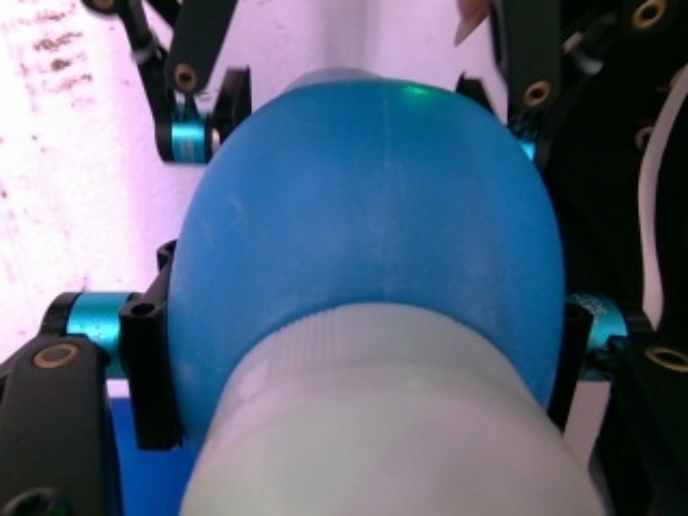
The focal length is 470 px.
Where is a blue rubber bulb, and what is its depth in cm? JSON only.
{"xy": [370, 201], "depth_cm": 7.8}
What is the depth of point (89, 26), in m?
0.249
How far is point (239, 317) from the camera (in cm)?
8.2
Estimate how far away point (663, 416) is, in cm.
6.9
